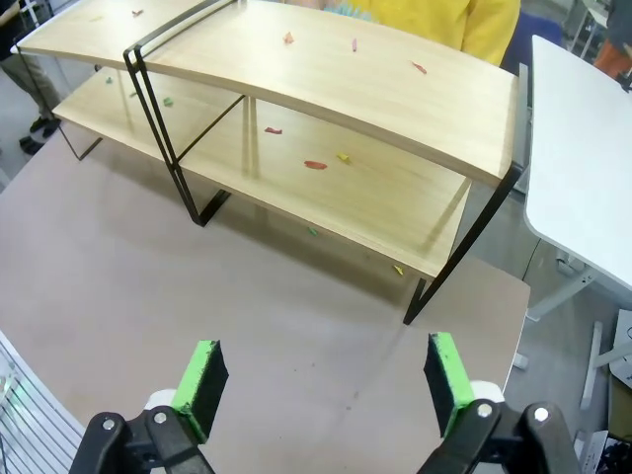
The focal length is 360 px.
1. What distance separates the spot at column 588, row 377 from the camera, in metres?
1.233 metres
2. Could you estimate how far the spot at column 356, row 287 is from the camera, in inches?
22.7 inches
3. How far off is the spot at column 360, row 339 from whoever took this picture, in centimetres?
53.5 centimetres
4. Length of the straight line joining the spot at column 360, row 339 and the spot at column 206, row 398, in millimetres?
446 millimetres
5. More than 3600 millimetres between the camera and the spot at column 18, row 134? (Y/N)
N
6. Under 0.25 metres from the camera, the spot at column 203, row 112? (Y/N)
N
